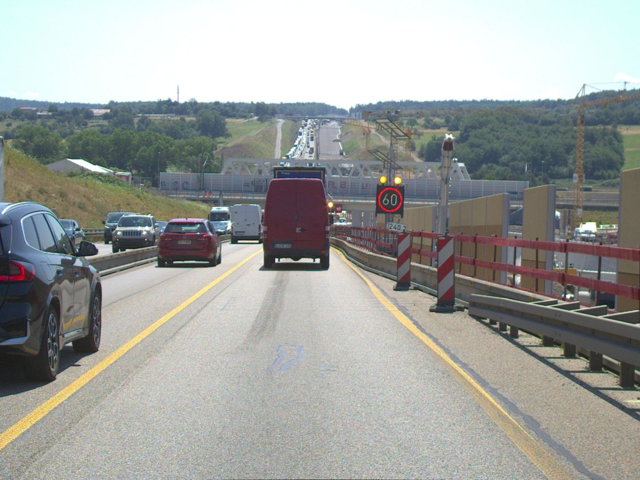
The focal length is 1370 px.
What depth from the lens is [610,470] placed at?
27.0 ft

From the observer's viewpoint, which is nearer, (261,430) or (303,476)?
(303,476)

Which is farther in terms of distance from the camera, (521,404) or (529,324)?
(529,324)

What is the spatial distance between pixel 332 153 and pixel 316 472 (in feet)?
195

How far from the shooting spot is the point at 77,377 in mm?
12692

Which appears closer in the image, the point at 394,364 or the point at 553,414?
the point at 553,414

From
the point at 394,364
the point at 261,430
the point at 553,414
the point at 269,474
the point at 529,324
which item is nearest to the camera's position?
the point at 269,474

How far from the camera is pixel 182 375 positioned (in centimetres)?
1288

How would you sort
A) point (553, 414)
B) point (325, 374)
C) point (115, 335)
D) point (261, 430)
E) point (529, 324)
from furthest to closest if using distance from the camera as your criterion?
point (115, 335), point (529, 324), point (325, 374), point (553, 414), point (261, 430)

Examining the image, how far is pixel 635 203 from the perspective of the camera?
110 ft

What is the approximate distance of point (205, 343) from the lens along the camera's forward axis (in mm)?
16087

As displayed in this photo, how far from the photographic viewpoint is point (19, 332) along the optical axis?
11183mm

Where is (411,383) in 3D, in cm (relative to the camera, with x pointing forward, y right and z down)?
(1250, 83, 130)

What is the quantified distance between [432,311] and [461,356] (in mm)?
6844

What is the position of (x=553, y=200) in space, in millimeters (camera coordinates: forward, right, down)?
(45591, 7744, -1305)

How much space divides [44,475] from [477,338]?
32.3 ft

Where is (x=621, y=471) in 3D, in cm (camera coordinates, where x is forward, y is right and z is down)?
(825, 181, 138)

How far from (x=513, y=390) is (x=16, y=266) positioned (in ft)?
14.5

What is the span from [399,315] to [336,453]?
12.4m

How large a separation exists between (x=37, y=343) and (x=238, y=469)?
143 inches

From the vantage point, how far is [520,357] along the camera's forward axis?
14.9 m

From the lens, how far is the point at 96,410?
10621 millimetres

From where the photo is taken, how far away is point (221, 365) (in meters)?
13.8
